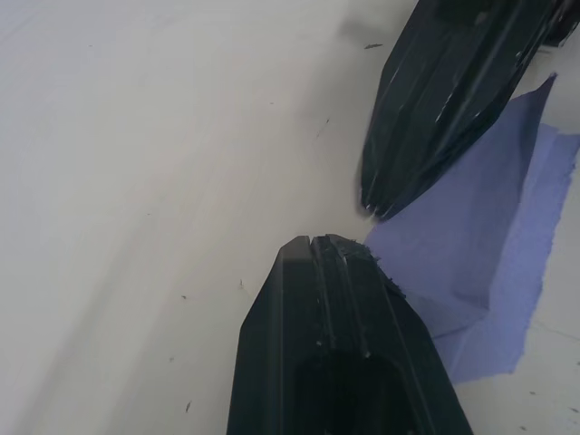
The spot at pixel (90, 295) has a depth from the camera of 100 millimetres.
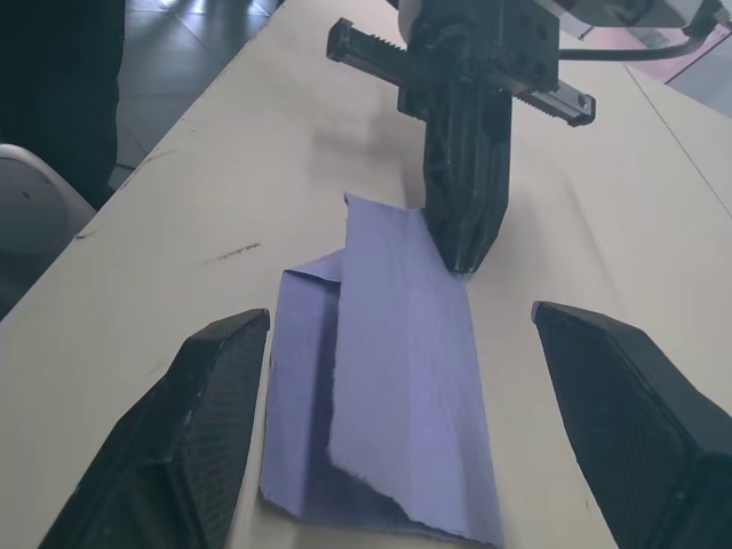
The spot at pixel (500, 280) has a depth from the camera of 179 millimetres.
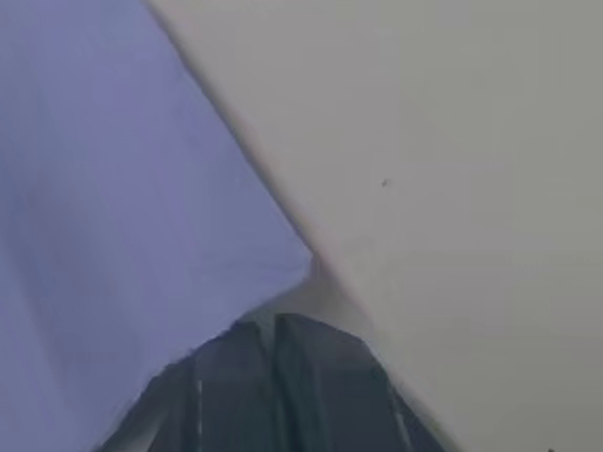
The spot at pixel (236, 385) has a depth from the camera of 77 millimetres.
